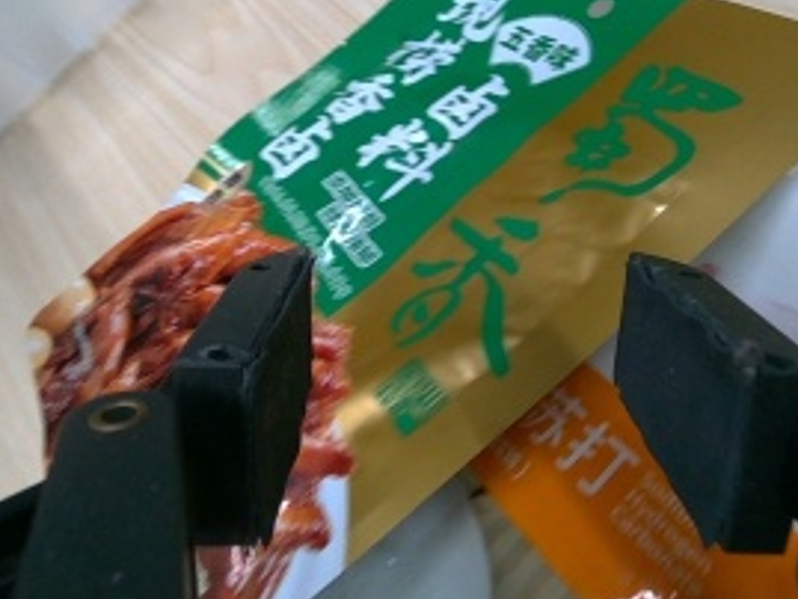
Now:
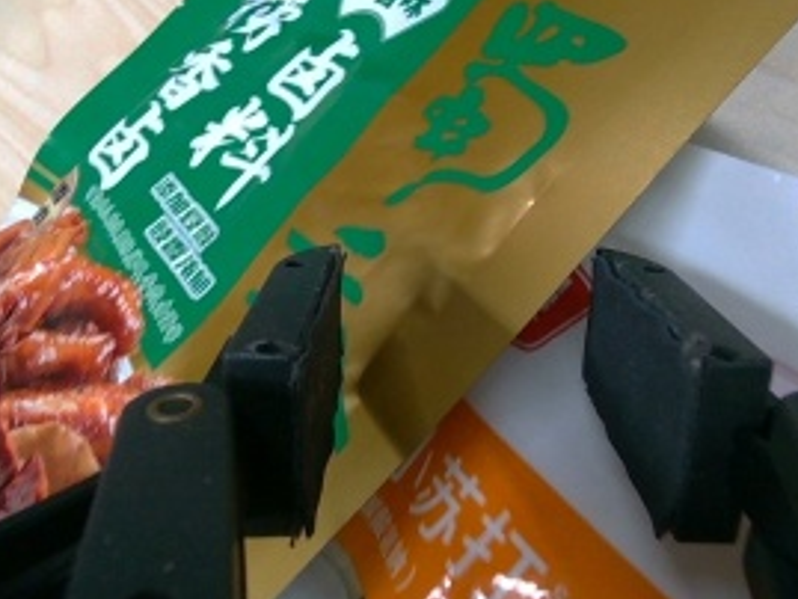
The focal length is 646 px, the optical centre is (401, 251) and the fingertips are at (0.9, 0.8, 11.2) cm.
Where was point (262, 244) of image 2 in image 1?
[425, 228]
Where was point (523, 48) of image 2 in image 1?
[657, 98]
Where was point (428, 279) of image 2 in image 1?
[576, 256]
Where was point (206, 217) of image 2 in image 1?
[372, 206]
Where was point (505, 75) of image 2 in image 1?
[642, 116]
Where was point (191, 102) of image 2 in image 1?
[357, 118]
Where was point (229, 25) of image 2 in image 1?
[389, 63]
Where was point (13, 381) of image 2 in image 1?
[193, 321]
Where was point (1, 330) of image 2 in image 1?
[178, 283]
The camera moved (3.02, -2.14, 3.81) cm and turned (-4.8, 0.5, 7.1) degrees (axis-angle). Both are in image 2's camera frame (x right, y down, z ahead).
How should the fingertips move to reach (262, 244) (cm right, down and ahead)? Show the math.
Same point in image 1: (425, 228)
Lens distortion: small
Corrected for the turn = (425, 228) rotated by (4.8, -0.5, -7.1) degrees = (413, 171)
Parallax in x = 413 − 262 = 151 px
Pixels from centre = 413 − 401 = 12 px
Depth = (focal length × move right − pixels from centre × move ahead) ÷ parallax = (646 × 3.02 − 12 × 3.81) ÷ 151 = (1950.92 − 45.72) ÷ 151 = 1905.2 ÷ 151 = 12.6 cm
Right of the camera = (x − centre x) × depth ÷ focal length = (262 − 401) × 12.6 ÷ 646 = -2.7 cm
Down from the camera = (y − centre y) × depth ÷ focal length = (244 − 251) × 12.6 ÷ 646 = -0.1 cm
From the fingertips = (right, down, depth) − fingertips = (-2.7, -0.1, 12.6) − (0.9, 0.8, 11.2) = (-3.6, -0.9, 1.4) cm
Is that point where the fingertips would close? no
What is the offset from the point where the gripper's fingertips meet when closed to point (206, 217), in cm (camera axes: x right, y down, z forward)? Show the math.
Same point in image 1: (372, 206)
Lens distortion: small
Corrected for the turn = (372, 206) rotated by (4.8, -0.5, -7.1) degrees = (357, 156)
Parallax in x = 357 − 206 = 151 px
Pixels from centre = 357 − 401 = -44 px
Depth = (focal length × move right − pixels from centre × move ahead) ÷ parallax = (646 × 3.02 − (-44) × 3.81) ÷ 151 = (1950.92 − (-167.64)) ÷ 151 = 2118.56 ÷ 151 = 14.0 cm
Right of the camera = (x − centre x) × depth ÷ focal length = (206 − 401) × 14.0 ÷ 646 = -4.2 cm
Down from the camera = (y − centre y) × depth ÷ focal length = (217 − 251) × 14.0 ÷ 646 = -0.7 cm
From the fingertips = (right, down, depth) − fingertips = (-4.2, -0.7, 14.0) − (0.9, 0.8, 11.2) = (-5.1, -1.5, 2.8) cm
Is that point where the fingertips would close? no
